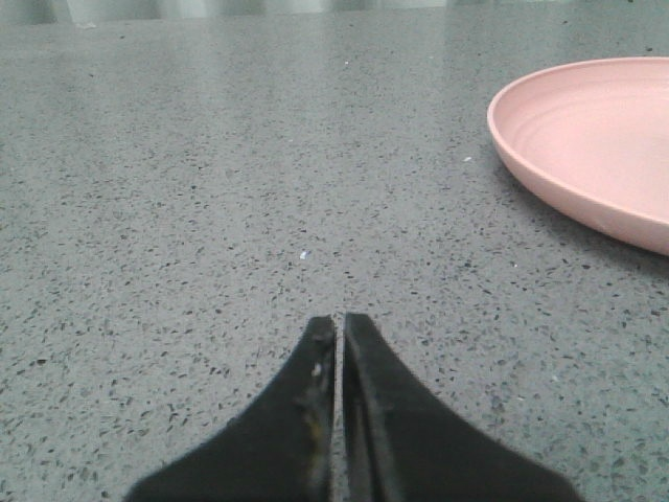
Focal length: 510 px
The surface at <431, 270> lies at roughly 0.211 meters from the camera.
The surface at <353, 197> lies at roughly 0.263 meters from the camera.
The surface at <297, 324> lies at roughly 0.189 meters from the camera.
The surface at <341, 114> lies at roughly 0.357 meters from the camera.
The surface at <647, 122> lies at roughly 0.306 meters from the camera.
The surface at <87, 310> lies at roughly 0.201 meters from the camera.
